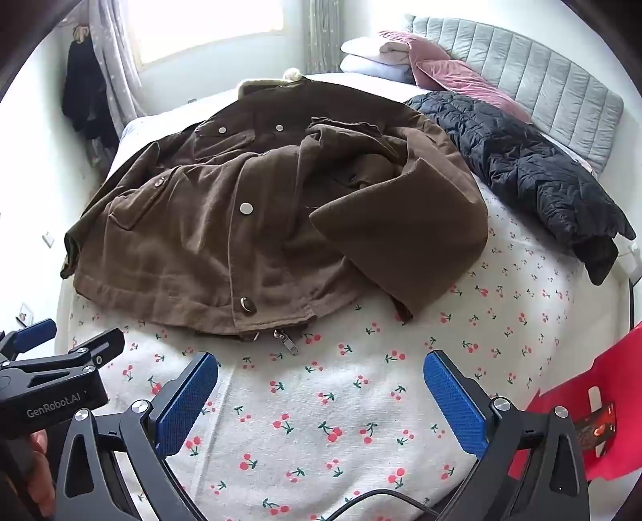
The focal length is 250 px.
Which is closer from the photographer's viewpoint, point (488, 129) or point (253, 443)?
point (253, 443)

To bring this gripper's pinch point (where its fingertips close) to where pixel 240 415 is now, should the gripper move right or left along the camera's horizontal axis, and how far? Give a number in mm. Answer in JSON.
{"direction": "left", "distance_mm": 61}

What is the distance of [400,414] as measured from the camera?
0.16 metres

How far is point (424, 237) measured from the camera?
20.6 cm

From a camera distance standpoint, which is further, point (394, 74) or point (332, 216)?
point (394, 74)

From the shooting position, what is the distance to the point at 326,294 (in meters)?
0.20

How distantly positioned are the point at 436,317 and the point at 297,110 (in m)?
0.42

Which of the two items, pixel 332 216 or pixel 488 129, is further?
pixel 488 129

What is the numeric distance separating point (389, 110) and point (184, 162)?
386 mm

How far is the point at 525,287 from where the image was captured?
226mm

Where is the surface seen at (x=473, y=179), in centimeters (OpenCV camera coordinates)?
(19.7, -12.0, 25.5)

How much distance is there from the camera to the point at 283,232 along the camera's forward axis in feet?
0.72

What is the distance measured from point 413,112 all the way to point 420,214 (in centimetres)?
30.3

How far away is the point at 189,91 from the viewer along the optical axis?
1.57m

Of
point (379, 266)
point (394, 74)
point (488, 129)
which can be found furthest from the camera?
point (394, 74)

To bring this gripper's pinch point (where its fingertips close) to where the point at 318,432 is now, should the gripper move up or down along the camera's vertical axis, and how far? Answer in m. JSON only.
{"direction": "down", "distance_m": 0.080}

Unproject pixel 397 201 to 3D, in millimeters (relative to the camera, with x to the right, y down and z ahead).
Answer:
(61, -57, 185)

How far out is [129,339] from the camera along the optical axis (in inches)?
6.76

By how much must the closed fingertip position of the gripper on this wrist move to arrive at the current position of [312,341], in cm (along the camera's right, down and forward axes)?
(-0.9, 2.2, 7.0)

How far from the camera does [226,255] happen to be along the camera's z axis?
0.663 ft

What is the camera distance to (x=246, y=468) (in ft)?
0.41

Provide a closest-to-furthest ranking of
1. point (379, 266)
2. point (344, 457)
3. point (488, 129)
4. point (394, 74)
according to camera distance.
point (344, 457) < point (379, 266) < point (488, 129) < point (394, 74)

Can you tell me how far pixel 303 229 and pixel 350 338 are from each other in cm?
10.8

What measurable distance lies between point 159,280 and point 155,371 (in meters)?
0.08

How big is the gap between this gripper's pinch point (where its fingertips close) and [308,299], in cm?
6.8

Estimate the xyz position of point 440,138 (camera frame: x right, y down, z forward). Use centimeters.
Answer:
(18.8, -21.2, 30.9)

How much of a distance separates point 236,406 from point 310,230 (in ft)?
0.55
